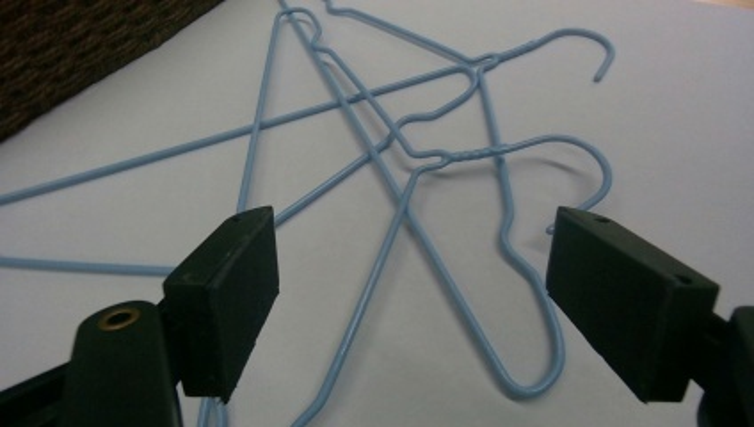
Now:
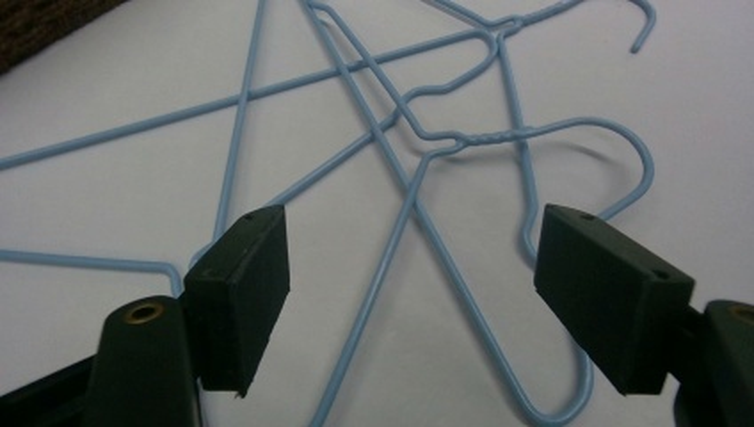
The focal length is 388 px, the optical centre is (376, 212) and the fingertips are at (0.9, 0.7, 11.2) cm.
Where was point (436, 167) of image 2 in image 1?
[425, 182]
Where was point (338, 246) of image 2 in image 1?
[339, 250]
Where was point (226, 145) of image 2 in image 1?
[241, 167]
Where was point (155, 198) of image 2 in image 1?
[178, 214]
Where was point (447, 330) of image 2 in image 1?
[436, 317]
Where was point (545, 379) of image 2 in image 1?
[523, 358]
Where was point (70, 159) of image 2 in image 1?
[100, 183]
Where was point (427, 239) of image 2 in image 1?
[418, 242]
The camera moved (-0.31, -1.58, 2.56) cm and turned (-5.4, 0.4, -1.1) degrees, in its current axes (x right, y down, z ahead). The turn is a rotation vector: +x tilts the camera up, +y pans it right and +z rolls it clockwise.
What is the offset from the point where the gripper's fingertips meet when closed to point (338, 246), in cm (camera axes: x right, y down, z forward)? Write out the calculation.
In image 1: (339, 250)
Lens distortion: small
Corrected for the turn = (339, 250) rotated by (5.4, -0.4, 1.1) degrees = (336, 213)
Shift in y = 213 − 246 = -33 px
Pixels from centre = 213 − 212 = 1 px
Depth = (focal length × move down − pixels from centre × move ahead) ÷ shift = (388 × (-1.58) − 1 × 2.56) ÷ (-33) = (-613.04 − 2.56) ÷ (-33) = -615.6 ÷ (-33) = 18.7 cm
Right of the camera = (x − centre x) × depth ÷ focal length = (338 − 376) × 18.7 ÷ 388 = -1.8 cm
Down from the camera = (y − centre y) × depth ÷ focal length = (246 − 212) × 18.7 ÷ 388 = 1.6 cm
Offset = (right, down, depth) − fingertips = (-1.8, 1.6, 18.7) − (0.9, 0.7, 11.2) = (-2.7, 0.9, 7.5) cm
Would the fingertips close on that exact spot? no
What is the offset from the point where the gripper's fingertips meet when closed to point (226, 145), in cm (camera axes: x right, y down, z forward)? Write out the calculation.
In image 1: (241, 167)
Lens distortion: small
Corrected for the turn = (241, 167) rotated by (5.4, -0.4, 1.1) degrees = (237, 127)
Shift in y = 127 − 145 = -18 px
Pixels from centre = 127 − 212 = -85 px
Depth = (focal length × move down − pixels from centre × move ahead) ÷ shift = (388 × (-1.58) − (-85) × 2.56) ÷ (-18) = (-613.04 − (-217.6)) ÷ (-18) = -395.44 ÷ (-18) = 22.0 cm
Right of the camera = (x − centre x) × depth ÷ focal length = (226 − 376) × 22.0 ÷ 388 = -8.5 cm
Down from the camera = (y − centre y) × depth ÷ focal length = (145 − 212) × 22.0 ÷ 388 = -3.8 cm
Offset = (right, down, depth) − fingertips = (-8.5, -3.8, 22.0) − (0.9, 0.7, 11.2) = (-9.4, -4.5, 10.8) cm
Would the fingertips close on that exact spot? no
